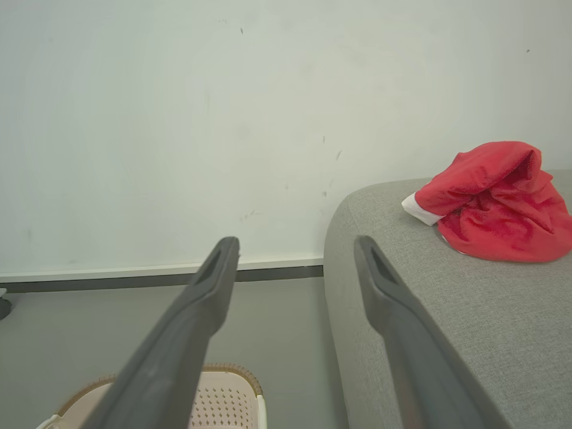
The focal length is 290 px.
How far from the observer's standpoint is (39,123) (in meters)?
0.635

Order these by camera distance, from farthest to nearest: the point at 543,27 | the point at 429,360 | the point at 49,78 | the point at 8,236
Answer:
1. the point at 8,236
2. the point at 49,78
3. the point at 543,27
4. the point at 429,360

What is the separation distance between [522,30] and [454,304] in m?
0.591

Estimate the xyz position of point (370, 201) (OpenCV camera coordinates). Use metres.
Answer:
(0.140, -0.022, 0.468)

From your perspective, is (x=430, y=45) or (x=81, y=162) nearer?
(x=430, y=45)

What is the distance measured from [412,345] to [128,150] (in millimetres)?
721

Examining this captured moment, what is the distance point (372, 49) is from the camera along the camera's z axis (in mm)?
554

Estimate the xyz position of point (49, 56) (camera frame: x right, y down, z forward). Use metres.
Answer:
(-0.453, -0.303, 0.578)

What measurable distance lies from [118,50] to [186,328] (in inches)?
26.35

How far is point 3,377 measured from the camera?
23.63 inches

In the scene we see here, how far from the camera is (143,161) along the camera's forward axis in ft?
2.185

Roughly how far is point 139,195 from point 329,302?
510mm

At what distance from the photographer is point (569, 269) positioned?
25.6cm

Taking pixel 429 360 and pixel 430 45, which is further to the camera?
pixel 430 45

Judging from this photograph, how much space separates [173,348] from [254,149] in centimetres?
60.7

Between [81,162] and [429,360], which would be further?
[81,162]

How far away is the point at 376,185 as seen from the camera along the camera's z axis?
0.529 m

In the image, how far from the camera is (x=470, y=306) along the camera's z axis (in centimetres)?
24.9

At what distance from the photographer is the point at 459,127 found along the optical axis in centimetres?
60.8

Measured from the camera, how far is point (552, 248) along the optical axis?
0.264 meters

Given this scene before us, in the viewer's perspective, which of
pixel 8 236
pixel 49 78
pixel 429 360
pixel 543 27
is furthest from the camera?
pixel 8 236

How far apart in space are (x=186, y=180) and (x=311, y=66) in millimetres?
366

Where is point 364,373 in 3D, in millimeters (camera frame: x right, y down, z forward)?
(85, 173, 291)
